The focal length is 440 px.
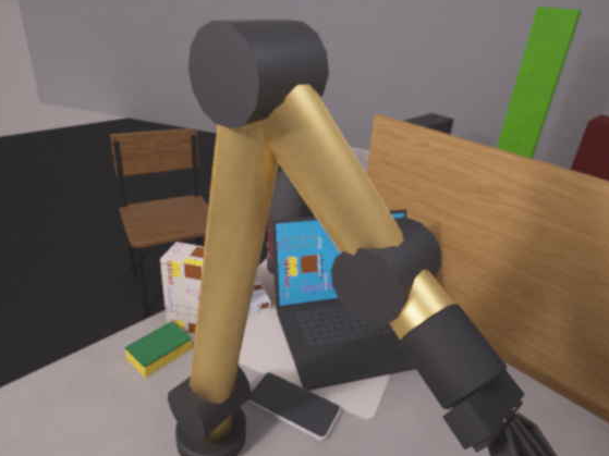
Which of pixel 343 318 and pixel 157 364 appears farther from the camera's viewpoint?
pixel 343 318

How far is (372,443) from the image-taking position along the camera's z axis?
0.75 m

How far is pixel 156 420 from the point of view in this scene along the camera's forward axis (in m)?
0.76

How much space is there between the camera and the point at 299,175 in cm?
40.6

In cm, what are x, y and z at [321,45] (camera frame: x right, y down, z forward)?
(1.6, -16.7, 39.4)

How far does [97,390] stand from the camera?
804 mm

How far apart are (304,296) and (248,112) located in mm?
714

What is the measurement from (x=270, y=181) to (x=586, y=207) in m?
0.86

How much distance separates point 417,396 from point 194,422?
0.42 metres

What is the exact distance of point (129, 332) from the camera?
93.3cm

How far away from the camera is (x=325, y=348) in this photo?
911 mm

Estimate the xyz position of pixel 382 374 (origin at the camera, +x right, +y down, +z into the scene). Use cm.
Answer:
(15.5, 29.0, 87.0)

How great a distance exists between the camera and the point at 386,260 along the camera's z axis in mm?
419

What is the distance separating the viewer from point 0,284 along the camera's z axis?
2.40 m

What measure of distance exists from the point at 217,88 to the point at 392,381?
69.8cm

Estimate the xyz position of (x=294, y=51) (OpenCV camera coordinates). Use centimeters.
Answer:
(-0.8, -14.9, 36.5)

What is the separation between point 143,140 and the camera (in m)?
2.20

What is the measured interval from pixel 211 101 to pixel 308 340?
0.66 m

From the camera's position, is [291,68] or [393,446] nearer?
[291,68]

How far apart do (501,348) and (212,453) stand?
2.953ft

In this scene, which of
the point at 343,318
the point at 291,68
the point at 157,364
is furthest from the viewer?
the point at 343,318

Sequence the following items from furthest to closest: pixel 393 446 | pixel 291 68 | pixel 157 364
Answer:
pixel 157 364 → pixel 393 446 → pixel 291 68
